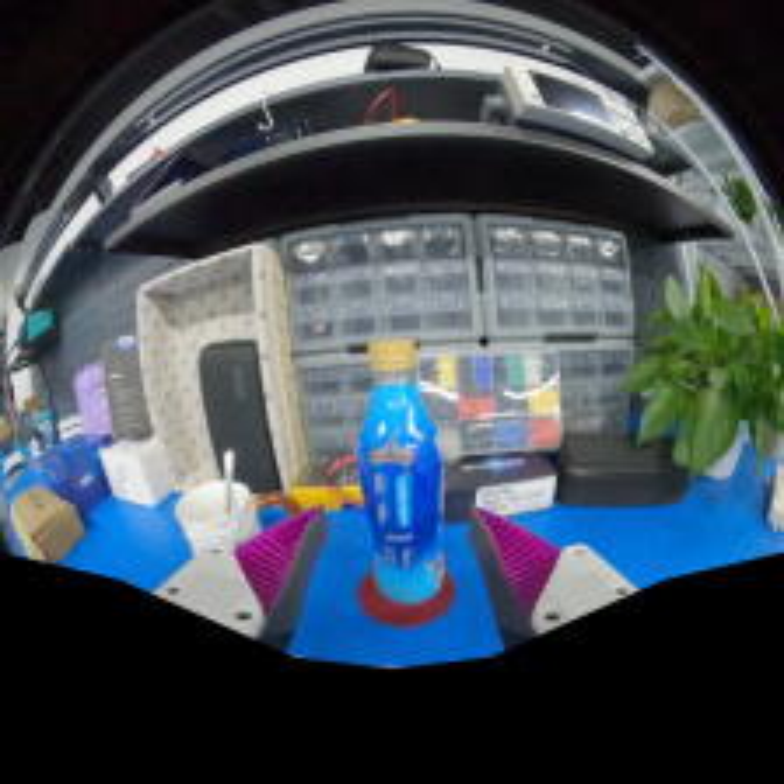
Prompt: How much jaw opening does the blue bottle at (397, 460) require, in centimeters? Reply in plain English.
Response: To fit around the blue bottle at (397, 460), the fingers should spread 5.2 centimeters.

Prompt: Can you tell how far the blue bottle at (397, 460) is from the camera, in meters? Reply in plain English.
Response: In camera coordinates, the blue bottle at (397, 460) has a depth of 0.181 meters.

